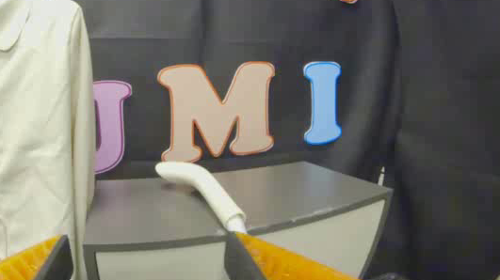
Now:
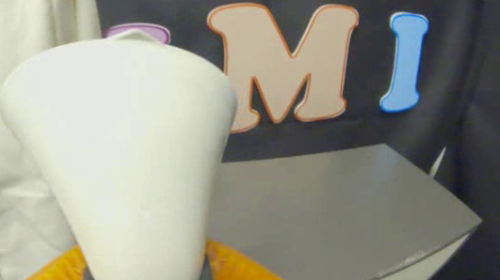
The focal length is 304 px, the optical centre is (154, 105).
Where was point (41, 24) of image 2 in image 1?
[64, 59]
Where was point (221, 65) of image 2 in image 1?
[169, 111]
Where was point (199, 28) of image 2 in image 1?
[152, 83]
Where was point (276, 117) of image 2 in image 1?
[215, 152]
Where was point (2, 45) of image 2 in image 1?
[42, 66]
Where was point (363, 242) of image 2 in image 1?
[281, 202]
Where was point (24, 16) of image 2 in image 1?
[56, 52]
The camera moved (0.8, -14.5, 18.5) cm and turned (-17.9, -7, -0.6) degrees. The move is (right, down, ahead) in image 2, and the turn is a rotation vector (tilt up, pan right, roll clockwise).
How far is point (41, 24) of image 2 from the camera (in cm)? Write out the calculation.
Same point in image 1: (64, 59)
Lens distortion: too large to triangulate
Depth by eye ≈ 21.8 cm
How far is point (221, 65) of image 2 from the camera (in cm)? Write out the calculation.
Same point in image 1: (169, 111)
Lens distortion: too large to triangulate
Depth by eye ≈ 58.3 cm
